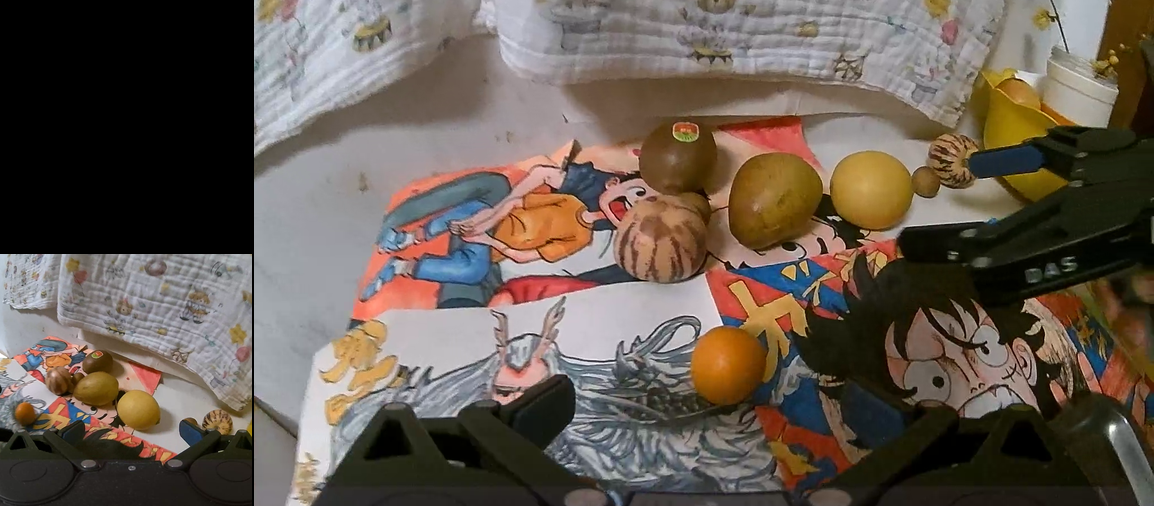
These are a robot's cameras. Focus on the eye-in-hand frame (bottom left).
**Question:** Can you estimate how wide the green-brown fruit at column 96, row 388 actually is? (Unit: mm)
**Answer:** 65

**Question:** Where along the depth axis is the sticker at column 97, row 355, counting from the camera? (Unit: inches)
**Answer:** 11

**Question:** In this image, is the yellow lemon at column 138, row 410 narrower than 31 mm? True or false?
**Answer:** False.

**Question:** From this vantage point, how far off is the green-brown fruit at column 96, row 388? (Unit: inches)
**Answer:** 8

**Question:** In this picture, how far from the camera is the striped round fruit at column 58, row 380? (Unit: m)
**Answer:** 0.22

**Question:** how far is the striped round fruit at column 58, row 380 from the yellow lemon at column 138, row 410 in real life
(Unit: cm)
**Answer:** 14

